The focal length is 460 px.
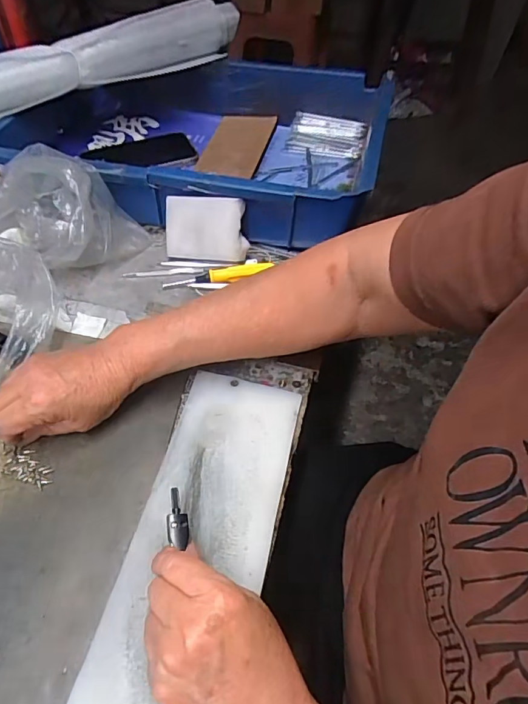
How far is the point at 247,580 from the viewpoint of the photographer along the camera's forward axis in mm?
292

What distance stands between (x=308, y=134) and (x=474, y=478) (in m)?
0.544

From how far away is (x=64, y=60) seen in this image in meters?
0.535

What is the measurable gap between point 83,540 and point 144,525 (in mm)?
46

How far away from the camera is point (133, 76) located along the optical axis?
581 mm

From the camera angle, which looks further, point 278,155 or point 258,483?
point 278,155

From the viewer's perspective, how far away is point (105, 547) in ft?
1.006

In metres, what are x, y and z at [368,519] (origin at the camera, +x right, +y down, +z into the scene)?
(0.088, 0.151, 0.408)

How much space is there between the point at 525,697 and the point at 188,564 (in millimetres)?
161

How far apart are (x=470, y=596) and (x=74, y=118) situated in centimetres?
67.8

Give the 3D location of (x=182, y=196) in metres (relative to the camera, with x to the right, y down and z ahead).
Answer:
(-0.089, -0.156, 0.483)

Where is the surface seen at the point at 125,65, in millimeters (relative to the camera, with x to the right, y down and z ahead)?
(-170, -334, 565)

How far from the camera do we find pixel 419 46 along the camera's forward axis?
5.932ft

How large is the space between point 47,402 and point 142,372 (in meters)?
0.073

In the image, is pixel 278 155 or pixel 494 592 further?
pixel 278 155

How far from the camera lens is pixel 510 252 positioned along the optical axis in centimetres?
25.8

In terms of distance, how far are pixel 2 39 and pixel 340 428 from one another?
37.19 inches

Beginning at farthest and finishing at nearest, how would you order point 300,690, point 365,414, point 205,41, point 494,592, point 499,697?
point 365,414
point 205,41
point 300,690
point 494,592
point 499,697

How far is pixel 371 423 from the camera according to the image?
44.92 inches

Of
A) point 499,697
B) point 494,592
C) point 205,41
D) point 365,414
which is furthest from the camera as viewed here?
point 365,414

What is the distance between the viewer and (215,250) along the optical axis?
486mm

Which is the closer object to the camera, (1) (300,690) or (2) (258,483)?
(1) (300,690)

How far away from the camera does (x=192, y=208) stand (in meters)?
0.481
